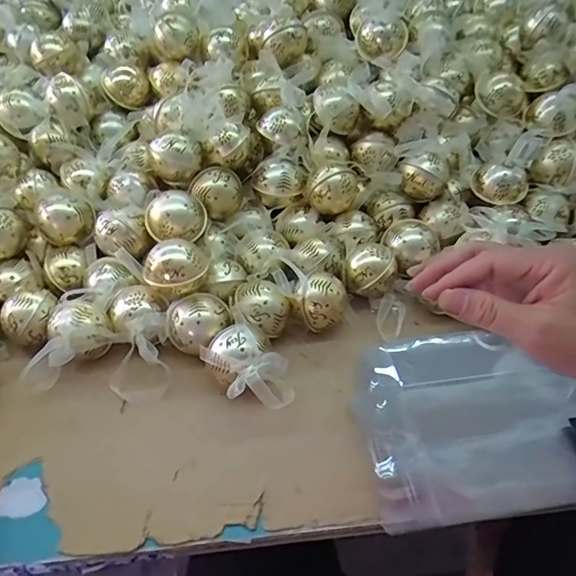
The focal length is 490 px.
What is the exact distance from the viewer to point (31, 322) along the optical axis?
46.0 centimetres

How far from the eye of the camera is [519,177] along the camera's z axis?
547 mm

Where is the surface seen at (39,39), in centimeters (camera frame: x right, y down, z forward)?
(-30.6, -30.5, 60.8)

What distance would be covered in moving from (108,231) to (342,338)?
0.836 ft

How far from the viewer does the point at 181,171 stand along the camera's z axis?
0.515 metres

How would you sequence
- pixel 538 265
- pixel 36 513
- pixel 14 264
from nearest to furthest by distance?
pixel 538 265, pixel 36 513, pixel 14 264

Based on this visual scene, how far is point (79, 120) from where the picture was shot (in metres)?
0.574

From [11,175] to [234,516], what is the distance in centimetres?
42.2

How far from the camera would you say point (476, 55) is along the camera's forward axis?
0.608 metres

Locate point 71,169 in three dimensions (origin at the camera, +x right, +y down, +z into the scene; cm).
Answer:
(-23.6, -12.9, 53.9)

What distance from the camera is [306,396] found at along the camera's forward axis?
1.434 feet

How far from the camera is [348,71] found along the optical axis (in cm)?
60.2

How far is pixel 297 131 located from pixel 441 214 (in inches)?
7.14

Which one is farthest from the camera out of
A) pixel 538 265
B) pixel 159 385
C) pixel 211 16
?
pixel 211 16

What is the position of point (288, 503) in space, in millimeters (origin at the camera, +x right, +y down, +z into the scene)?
(0, 163, 372)

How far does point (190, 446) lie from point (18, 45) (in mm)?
560

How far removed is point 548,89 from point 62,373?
651 millimetres

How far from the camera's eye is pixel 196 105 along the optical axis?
537 millimetres

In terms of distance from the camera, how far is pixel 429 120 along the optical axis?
22.22 inches

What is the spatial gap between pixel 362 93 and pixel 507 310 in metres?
0.352

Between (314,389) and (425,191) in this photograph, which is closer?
(314,389)

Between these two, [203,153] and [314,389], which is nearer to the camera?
[314,389]

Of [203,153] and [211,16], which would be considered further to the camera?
[211,16]
